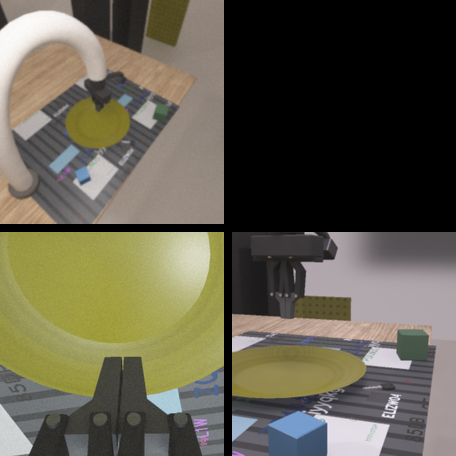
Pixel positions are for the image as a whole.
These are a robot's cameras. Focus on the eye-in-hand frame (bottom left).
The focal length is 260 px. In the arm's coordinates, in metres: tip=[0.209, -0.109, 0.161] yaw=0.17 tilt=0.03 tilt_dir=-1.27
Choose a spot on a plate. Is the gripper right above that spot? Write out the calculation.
Plate: at (116, 262)
Where the gripper would land: (128, 275)
Error right in the picture ≈ -0.007 m
Error up in the picture ≈ 0.010 m
Picture right, in the arm's axes = (cos(yaw), sin(yaw)) = (cos(0.17), sin(0.17)) = (0.986, 0.169)
Picture up, in the arm's axes = (-sin(yaw), cos(yaw)) = (-0.169, 0.986)
Move = error right * picture right + error up * picture up = -0.007 * (0.986, 0.169) + 0.010 * (-0.169, 0.986) = (-0.009, 0.009) m
Target = tip + move = (0.209, -0.109) + (-0.009, 0.009) = (0.200, -0.100) m
Length of the move = sqrt((-0.009)^2 + 0.009^2) = 0.013 m
Lined up (within 0.02 m)? 0.013 < 0.02, so yes
